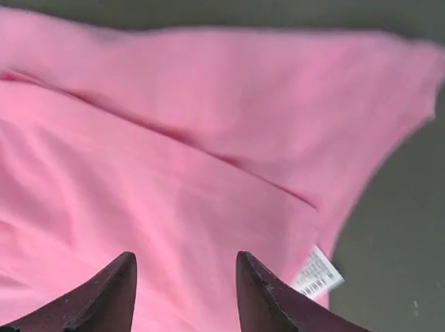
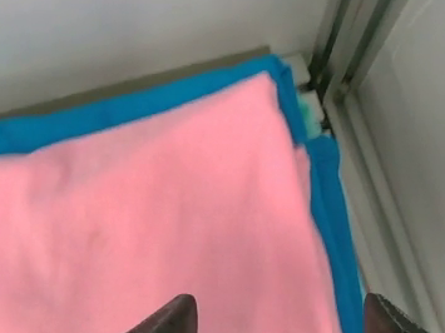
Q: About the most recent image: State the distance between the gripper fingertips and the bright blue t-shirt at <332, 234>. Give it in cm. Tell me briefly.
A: From the fingertips, the distance to the bright blue t-shirt at <332, 234> comes to 10.1 cm.
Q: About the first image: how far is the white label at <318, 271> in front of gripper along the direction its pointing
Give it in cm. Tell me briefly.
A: The approach depth from the fingertips to the white label at <318, 271> is about 2.1 cm.
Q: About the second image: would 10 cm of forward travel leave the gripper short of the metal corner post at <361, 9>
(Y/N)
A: Y
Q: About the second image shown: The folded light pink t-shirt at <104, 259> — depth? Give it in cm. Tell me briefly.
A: Along the camera's viewing axis, the folded light pink t-shirt at <104, 259> is 22.4 cm out.
